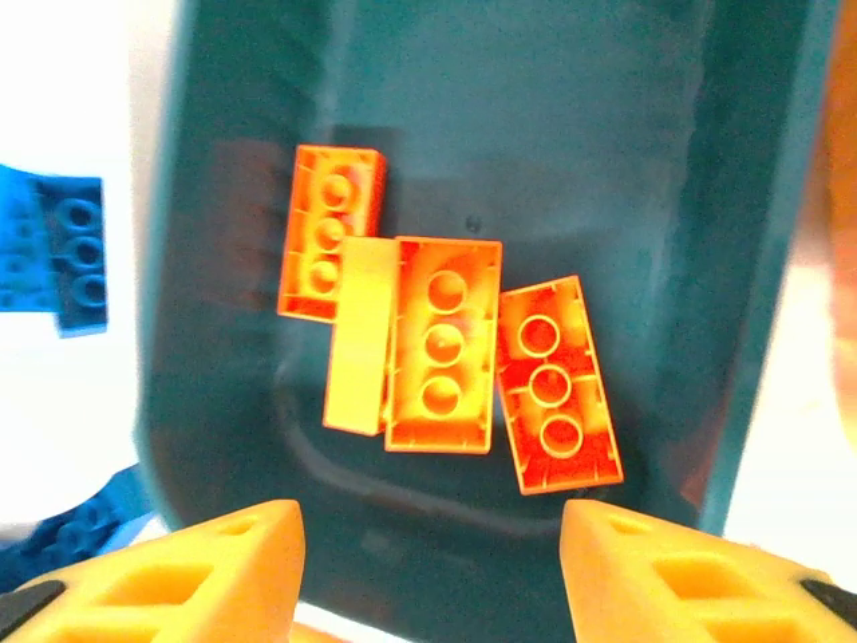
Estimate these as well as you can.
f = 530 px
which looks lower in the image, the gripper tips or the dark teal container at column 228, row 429 the gripper tips
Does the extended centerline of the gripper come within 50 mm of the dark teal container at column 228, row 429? no
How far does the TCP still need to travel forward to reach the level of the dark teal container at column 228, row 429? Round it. about 3 in
